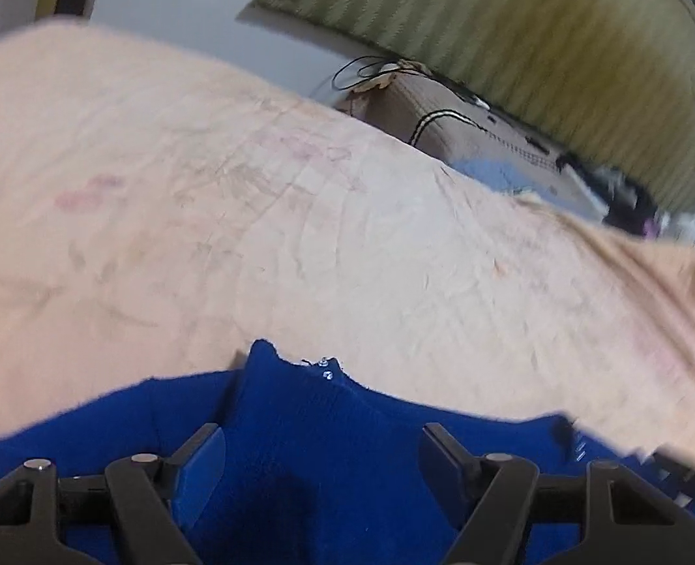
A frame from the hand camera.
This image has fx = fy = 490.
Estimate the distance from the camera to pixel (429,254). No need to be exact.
Depth: 41 centimetres.

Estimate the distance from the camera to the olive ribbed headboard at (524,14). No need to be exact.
Depth: 119 centimetres.

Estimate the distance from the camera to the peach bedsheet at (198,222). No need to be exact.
Depth: 29 centimetres.

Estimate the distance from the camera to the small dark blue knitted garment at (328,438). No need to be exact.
Depth: 21 centimetres.

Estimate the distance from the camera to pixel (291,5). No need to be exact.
Depth: 110 centimetres.

